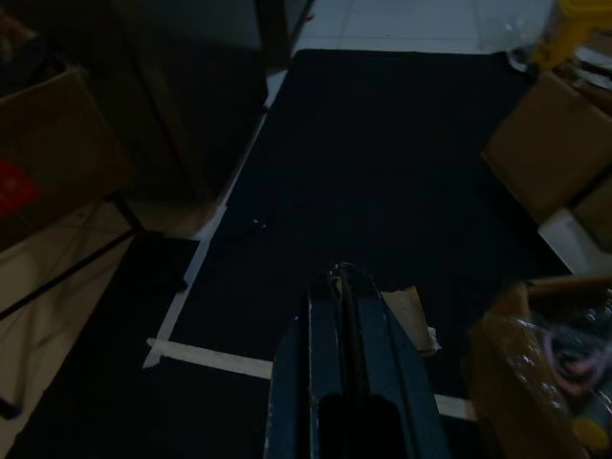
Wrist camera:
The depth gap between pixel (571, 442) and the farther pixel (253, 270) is 553 mm.
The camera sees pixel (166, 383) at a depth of 811 mm.
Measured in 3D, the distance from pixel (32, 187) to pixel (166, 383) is 479 mm.
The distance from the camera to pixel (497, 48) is 1398 mm.
